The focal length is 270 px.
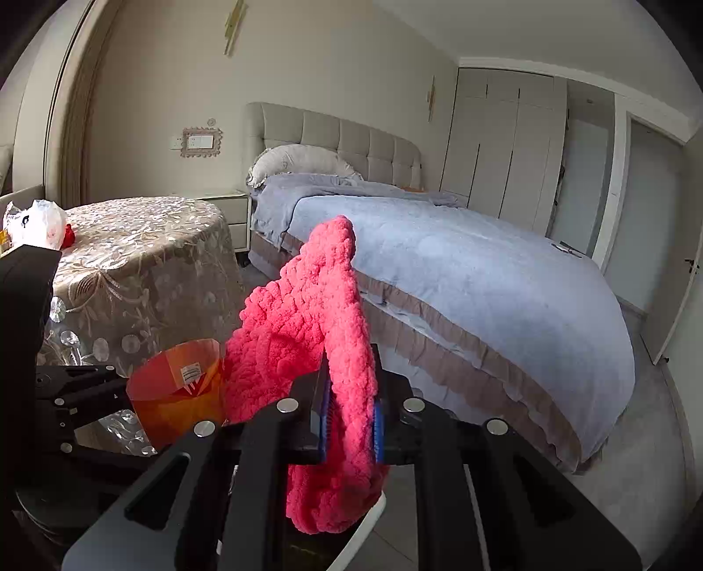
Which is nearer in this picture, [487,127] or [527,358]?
[527,358]

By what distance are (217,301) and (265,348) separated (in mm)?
296

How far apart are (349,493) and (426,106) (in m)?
3.332

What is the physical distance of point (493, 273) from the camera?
1.954ft

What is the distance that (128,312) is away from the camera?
21.9 cm

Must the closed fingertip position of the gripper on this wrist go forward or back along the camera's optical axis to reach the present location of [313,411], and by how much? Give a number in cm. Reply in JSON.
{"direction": "back", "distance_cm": 5.5}

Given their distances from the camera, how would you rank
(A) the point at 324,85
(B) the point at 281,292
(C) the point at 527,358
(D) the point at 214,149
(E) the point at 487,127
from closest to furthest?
1. (B) the point at 281,292
2. (C) the point at 527,358
3. (D) the point at 214,149
4. (A) the point at 324,85
5. (E) the point at 487,127

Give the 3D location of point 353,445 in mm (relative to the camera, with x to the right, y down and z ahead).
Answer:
(1, 48, 74)

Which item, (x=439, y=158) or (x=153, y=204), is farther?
(x=439, y=158)

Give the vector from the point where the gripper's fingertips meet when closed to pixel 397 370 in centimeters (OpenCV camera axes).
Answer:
(15.4, 23.4, 73.5)

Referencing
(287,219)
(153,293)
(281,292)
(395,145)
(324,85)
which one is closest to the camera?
(281,292)

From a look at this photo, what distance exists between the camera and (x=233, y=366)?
0.132 m

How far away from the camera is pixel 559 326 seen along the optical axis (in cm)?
45.0

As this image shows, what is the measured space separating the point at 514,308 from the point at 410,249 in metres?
0.338

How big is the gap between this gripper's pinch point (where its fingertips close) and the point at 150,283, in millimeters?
273

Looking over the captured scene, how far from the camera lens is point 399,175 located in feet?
8.139

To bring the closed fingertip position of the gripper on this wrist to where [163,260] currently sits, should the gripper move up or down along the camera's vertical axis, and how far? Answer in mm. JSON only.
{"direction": "up", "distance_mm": 71}

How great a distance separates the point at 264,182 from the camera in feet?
4.600

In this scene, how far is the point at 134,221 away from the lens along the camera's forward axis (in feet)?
1.232

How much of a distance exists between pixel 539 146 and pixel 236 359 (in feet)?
11.213

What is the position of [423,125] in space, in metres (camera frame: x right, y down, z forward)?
(0.826, -1.855, 2.583)

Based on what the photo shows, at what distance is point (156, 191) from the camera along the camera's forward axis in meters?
1.290

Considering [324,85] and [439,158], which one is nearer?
[324,85]

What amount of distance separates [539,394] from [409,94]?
288.4cm

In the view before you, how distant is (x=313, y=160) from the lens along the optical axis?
163.2cm

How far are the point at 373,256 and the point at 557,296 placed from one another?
0.564 m

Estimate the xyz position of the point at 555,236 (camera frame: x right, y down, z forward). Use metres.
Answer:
(2.752, -0.703, 2.832)
